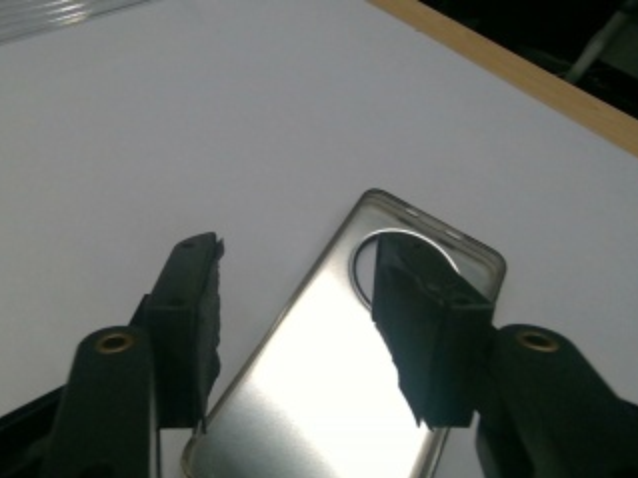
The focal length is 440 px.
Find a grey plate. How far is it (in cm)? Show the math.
Location: (311, 419)
Endpoints: (278, 320), (445, 436)
Span in the image = √((445 − 278)² + (436 − 320)²) = 203 px
Real span ≈ 8.1 cm
Depth = focal length × real span ÷ span in the image = 440 × 8.1 ÷ 203 = 17.6 cm
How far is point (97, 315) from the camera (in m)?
0.18
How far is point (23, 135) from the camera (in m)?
0.24
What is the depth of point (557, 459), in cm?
4.9
